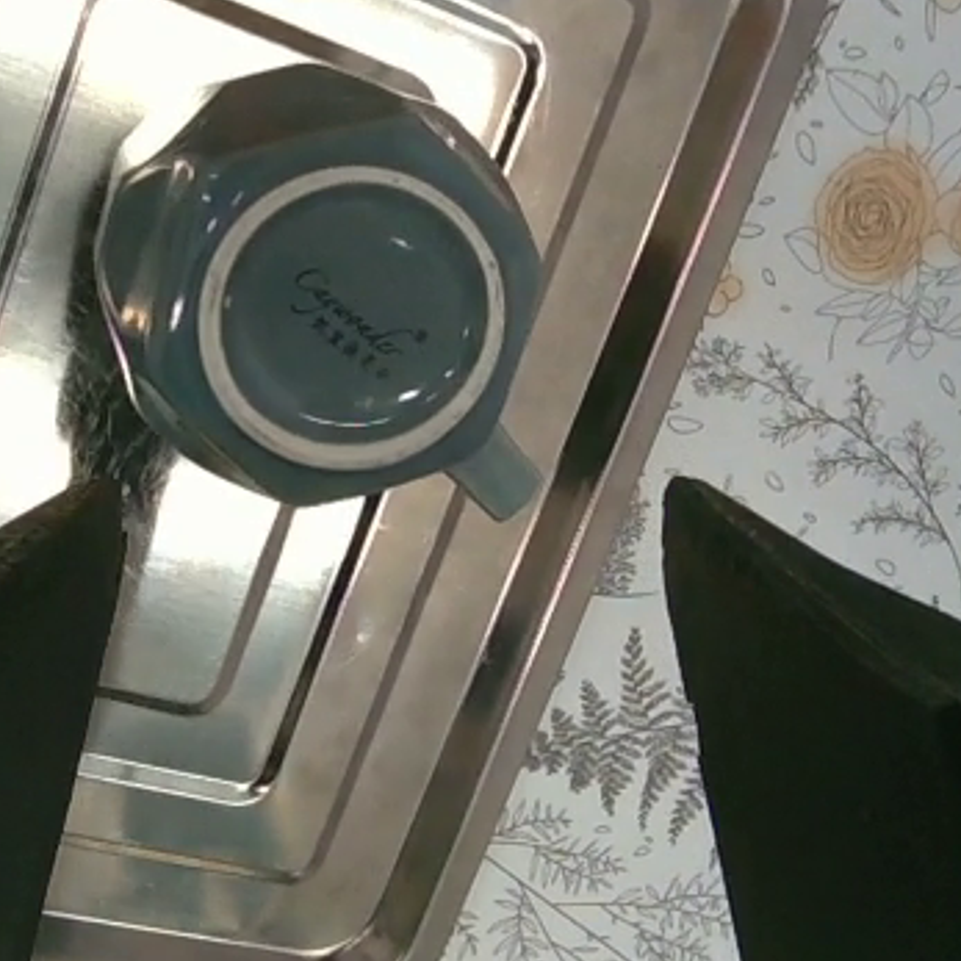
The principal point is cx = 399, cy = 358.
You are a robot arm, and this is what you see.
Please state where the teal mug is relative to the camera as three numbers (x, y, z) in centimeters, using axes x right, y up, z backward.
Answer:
-1.1, 1.4, -16.1
